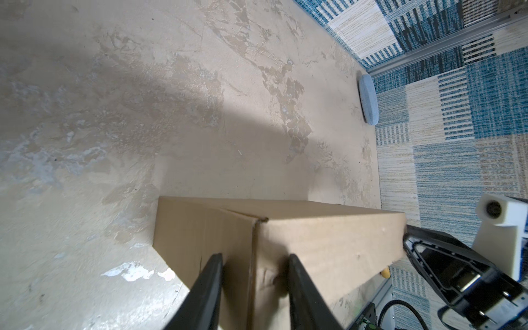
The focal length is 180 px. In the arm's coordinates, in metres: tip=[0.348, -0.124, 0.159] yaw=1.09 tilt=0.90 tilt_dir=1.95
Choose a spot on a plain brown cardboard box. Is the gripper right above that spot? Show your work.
Plain brown cardboard box: at (345, 241)
Where the gripper would land: (251, 266)
Offset right in the image ≈ 0.081 m
Offset up in the image ≈ 0.000 m
Image right, in the arm's axes = (cos(yaw), sin(yaw)) = (cos(1.09), sin(1.09)) = (0.462, 0.887)
Image up, in the arm's axes = (-sin(yaw), cos(yaw)) = (-0.887, 0.462)
Move = offset right · image right + offset up · image up = 0.081 · (0.462, 0.887) + 0.000 · (-0.887, 0.462) = (0.037, 0.072) m
Goal = tip + move = (0.348, -0.124) + (0.037, 0.072) = (0.385, -0.052) m
Length of the move = √(0.037² + 0.072²) = 0.081 m
Lined up (within 0.02 m)? 0.081 ≥ 0.02, so no
